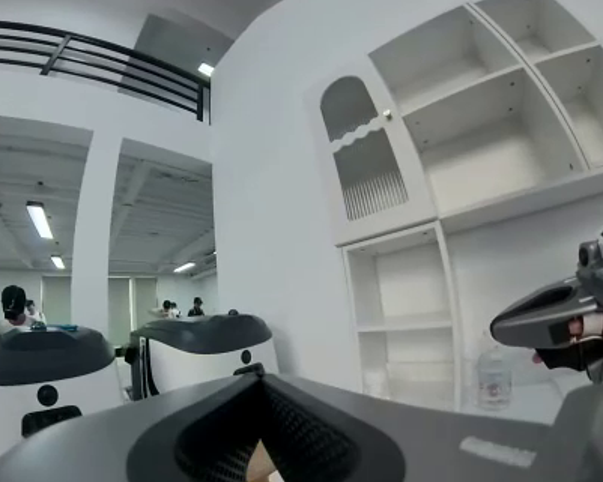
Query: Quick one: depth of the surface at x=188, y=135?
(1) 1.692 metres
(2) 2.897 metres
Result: (1)
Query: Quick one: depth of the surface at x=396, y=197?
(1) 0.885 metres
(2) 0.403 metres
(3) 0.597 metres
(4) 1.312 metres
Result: (3)
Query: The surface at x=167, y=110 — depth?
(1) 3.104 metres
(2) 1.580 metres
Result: (2)
